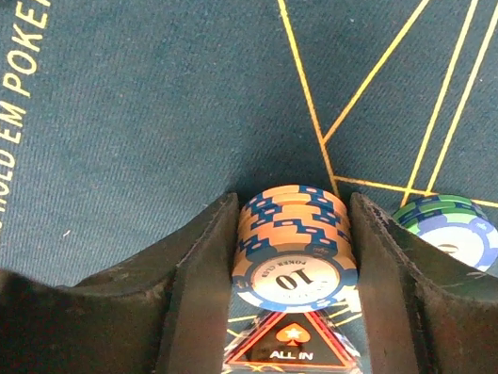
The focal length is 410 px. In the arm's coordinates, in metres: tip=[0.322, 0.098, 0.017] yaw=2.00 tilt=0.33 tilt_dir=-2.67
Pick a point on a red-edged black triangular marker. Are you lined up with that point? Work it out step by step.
Red-edged black triangular marker: at (289, 341)
Going straight down, the gripper lands at: (293, 225)
Offset right in the image ≈ -0.002 m
Offset up in the image ≈ -0.069 m
Image right, in the arm's axes = (cos(yaw), sin(yaw)) = (cos(2.00), sin(2.00)) = (-0.416, 0.909)
Image up, in the arm's axes = (-sin(yaw), cos(yaw)) = (-0.909, -0.416)
Move = offset right × image right + offset up × image up = -0.002 × (-0.416, 0.909) + (-0.069) × (-0.909, -0.416) = (0.064, 0.027) m
New position = tip + move = (0.322, 0.098) + (0.064, 0.027) = (0.386, 0.125) m
Length of the move = √(0.064² + 0.027²) = 0.069 m
Lined up (within 0.02 m)? 0.069 ≥ 0.02, so no
